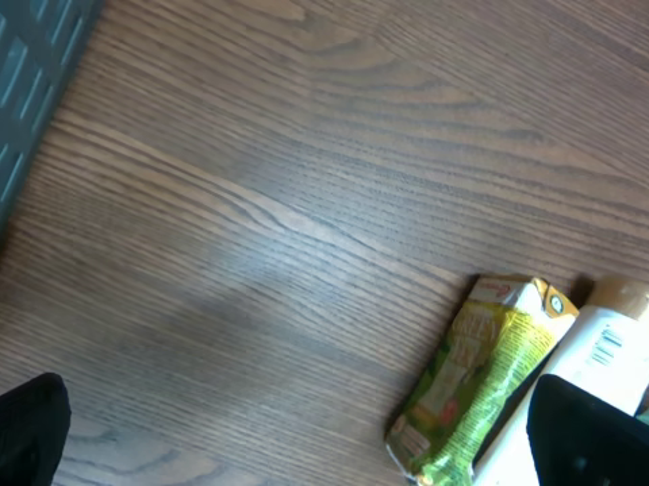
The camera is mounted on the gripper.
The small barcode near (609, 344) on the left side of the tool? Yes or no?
No

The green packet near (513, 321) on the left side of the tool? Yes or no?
No

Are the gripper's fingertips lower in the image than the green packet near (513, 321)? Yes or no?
Yes.

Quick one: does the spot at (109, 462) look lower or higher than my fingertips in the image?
In the image, the spot at (109, 462) appears lower than the fingertips.

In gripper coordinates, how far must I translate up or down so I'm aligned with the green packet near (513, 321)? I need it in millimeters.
Move the gripper 74 millimeters down.

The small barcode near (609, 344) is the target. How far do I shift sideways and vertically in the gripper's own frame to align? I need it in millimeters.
Shift 196 millimeters right and 102 millimeters down.

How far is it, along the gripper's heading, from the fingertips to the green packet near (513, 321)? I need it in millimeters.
128 millimeters more.

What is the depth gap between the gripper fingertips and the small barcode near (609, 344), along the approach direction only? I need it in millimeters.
About 143 millimeters along the axis.

